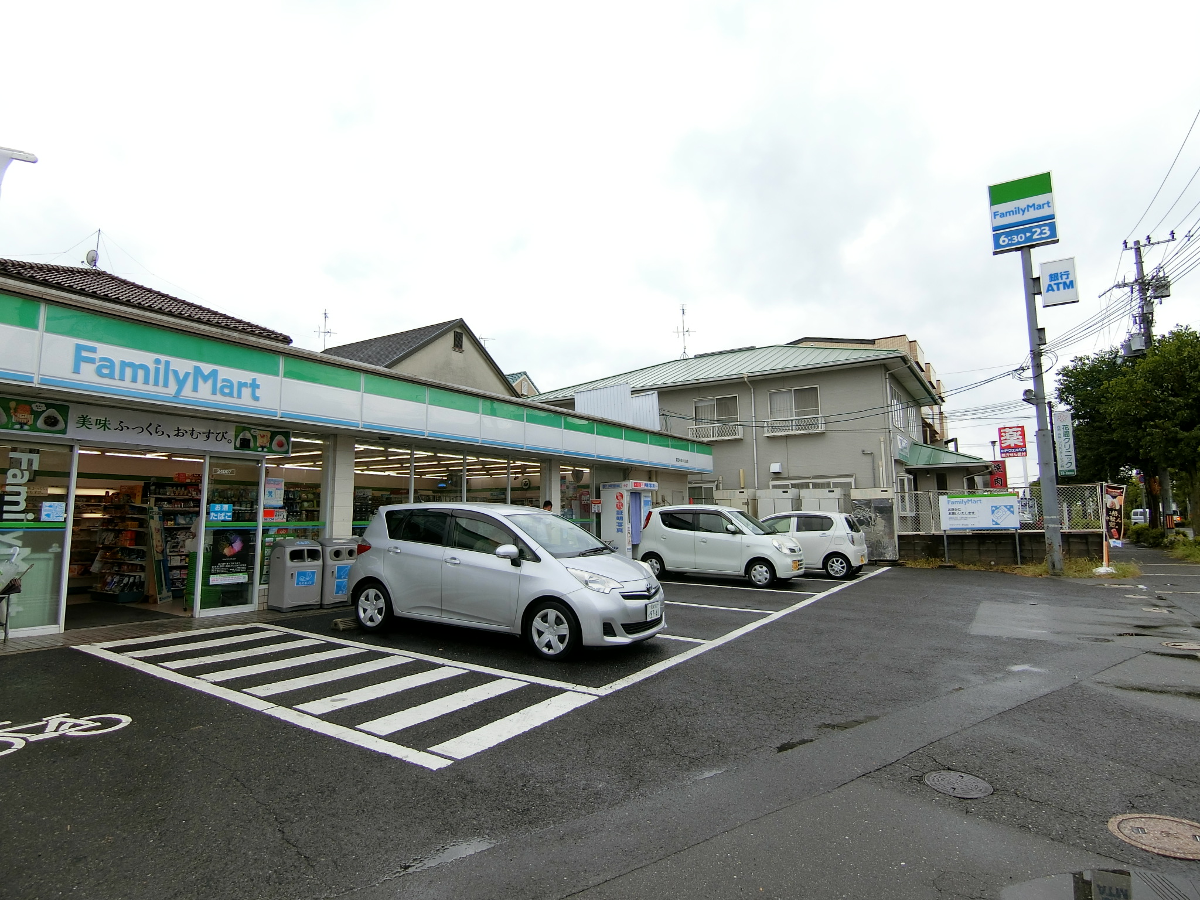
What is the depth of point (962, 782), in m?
3.644
